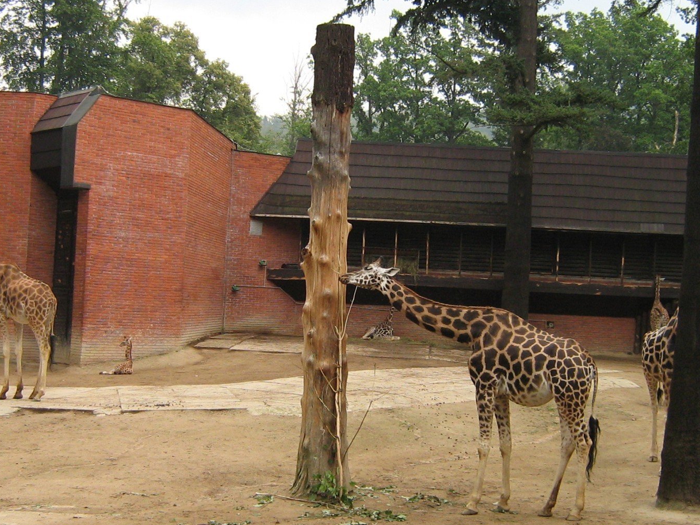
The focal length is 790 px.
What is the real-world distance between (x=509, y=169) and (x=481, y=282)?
3373mm

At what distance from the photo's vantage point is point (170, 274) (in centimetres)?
1995

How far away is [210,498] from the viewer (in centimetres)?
820

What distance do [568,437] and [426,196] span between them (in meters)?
16.8

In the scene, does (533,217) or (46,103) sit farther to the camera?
(533,217)

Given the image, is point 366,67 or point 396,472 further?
point 366,67

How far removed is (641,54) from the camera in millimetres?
51489

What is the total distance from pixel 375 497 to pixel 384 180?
17229 mm

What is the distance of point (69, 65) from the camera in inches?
1685

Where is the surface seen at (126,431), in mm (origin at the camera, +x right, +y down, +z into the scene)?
(-3253, 2469, 11236)

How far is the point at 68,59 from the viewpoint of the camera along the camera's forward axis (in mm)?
43020

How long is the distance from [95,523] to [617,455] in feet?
25.1

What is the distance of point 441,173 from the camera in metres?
25.0

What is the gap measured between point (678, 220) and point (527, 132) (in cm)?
586

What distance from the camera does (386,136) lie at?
48.7 m

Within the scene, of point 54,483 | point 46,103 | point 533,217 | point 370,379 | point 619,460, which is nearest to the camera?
point 54,483

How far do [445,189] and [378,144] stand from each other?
9.46ft

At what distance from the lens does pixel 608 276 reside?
24.0 m

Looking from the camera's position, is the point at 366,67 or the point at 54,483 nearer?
the point at 54,483

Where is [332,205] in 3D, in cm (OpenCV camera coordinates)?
(-19, -60, 831)

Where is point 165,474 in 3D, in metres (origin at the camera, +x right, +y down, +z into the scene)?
(-2.21, 2.54, 9.26)

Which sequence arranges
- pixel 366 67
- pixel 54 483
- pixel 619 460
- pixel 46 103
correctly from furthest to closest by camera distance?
pixel 366 67 → pixel 46 103 → pixel 619 460 → pixel 54 483

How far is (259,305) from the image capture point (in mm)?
24646
